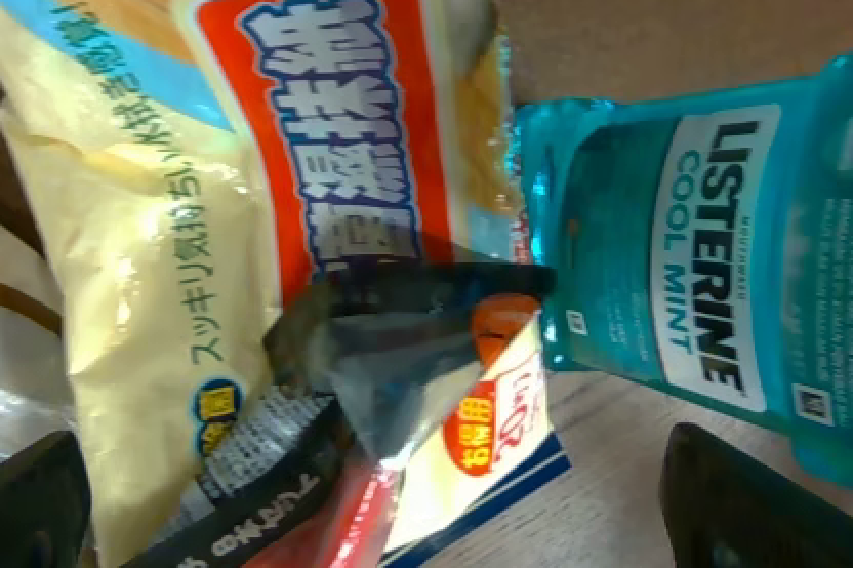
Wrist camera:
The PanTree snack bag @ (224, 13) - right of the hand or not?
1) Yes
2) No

2)

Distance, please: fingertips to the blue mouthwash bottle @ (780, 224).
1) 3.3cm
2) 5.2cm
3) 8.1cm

3)

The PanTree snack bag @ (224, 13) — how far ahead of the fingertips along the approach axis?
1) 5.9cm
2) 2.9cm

1)

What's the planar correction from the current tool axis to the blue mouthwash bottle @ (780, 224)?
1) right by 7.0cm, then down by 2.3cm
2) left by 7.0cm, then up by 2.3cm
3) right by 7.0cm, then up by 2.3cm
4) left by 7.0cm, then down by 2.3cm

3)

